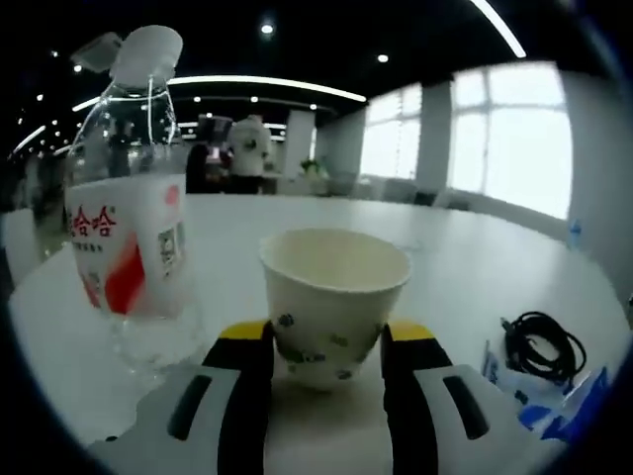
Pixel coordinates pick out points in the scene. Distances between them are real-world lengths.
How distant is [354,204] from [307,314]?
786 millimetres

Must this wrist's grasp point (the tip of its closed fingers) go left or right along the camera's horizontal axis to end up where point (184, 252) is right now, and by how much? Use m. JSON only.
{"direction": "left", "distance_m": 0.054}

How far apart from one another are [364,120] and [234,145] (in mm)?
3244

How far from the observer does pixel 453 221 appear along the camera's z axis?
76.9 cm

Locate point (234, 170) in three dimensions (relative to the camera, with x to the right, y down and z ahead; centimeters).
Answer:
(-103.9, -71.3, 219.8)

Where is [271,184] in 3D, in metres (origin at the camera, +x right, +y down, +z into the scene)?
(-0.723, -0.649, 2.737)

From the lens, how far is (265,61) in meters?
2.813

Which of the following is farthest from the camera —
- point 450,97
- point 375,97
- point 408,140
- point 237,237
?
point 375,97

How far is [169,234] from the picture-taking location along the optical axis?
2.44 inches

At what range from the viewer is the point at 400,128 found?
3.221 meters

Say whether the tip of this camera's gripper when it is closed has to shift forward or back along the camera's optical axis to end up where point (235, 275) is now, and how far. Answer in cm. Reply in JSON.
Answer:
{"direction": "forward", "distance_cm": 8.3}

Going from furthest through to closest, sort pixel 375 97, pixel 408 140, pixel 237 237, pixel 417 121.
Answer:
pixel 375 97 → pixel 408 140 → pixel 417 121 → pixel 237 237

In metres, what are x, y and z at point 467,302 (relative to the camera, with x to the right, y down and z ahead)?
(0.164, 0.080, 0.191)

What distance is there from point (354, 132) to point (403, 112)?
1.678 metres

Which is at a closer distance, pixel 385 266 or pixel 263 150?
pixel 385 266

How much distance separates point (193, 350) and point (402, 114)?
400.2 centimetres

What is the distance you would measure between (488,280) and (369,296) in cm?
29.8

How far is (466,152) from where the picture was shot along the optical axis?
2.103m

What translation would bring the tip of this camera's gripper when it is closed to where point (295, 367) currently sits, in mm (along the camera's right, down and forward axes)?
(-12, 15, -38)

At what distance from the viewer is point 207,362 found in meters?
0.061

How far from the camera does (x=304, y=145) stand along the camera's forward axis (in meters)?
5.371

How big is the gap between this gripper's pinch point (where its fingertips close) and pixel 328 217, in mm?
435

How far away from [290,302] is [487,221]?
4.500 feet

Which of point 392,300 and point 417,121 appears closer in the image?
point 392,300

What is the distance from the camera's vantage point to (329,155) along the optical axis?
570.2 cm

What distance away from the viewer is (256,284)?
0.651ft

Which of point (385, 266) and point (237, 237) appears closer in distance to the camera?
point (385, 266)
